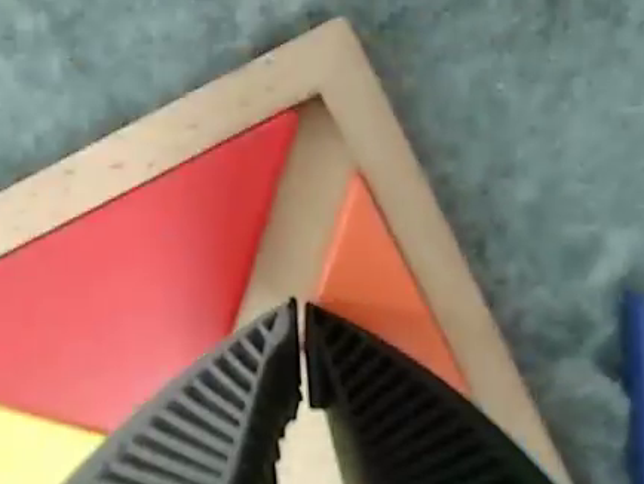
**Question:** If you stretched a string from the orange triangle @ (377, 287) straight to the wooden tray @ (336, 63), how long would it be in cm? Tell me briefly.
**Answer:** 4.1 cm or so.

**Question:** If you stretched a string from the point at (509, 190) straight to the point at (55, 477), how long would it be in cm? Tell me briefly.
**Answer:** 10.3 cm or so.

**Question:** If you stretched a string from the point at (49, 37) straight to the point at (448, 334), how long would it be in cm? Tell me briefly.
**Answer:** 9.1 cm or so.

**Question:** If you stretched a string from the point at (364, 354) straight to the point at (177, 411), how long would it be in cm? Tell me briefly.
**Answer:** 3.1 cm or so.

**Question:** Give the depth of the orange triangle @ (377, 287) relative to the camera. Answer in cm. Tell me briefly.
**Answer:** That's 12.5 cm.

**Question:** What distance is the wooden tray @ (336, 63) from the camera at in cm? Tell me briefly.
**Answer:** It's 11.5 cm away.

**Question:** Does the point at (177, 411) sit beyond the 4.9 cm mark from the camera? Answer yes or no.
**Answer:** yes

